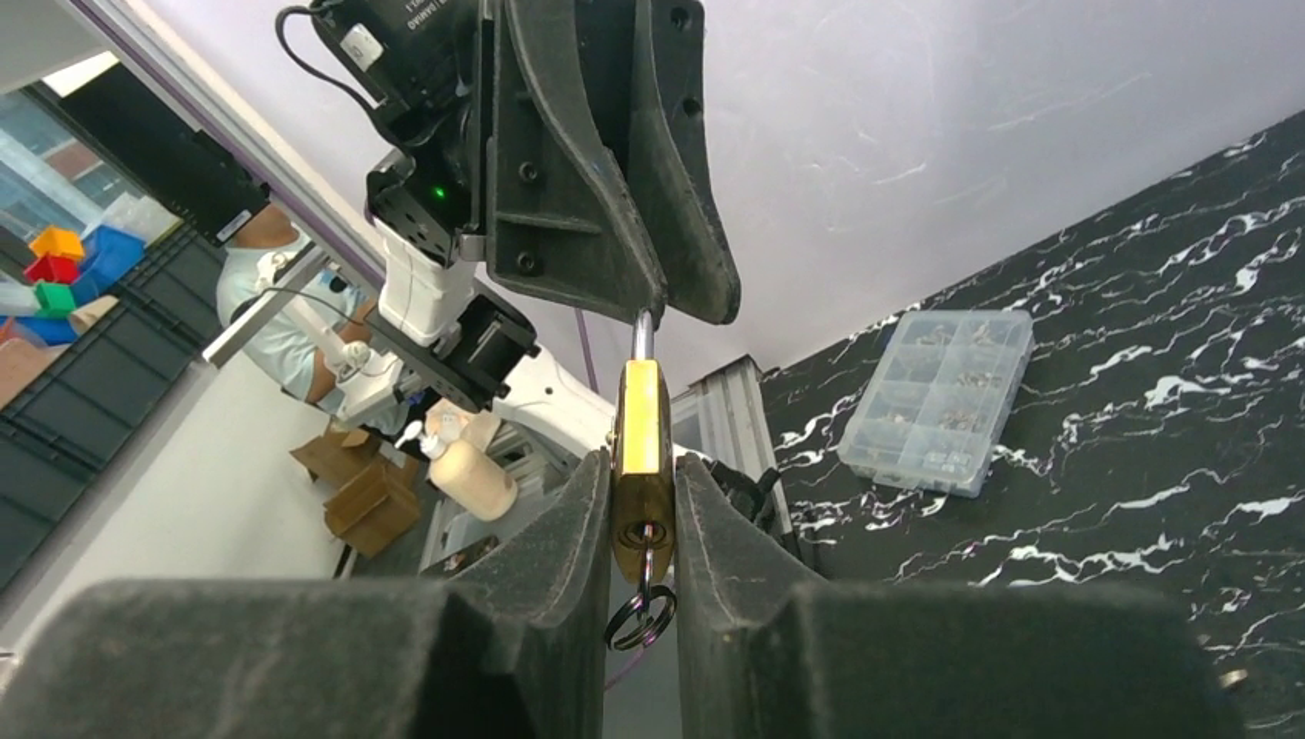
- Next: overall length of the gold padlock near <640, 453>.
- 1.7 inches
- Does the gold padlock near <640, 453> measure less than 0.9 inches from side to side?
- Yep
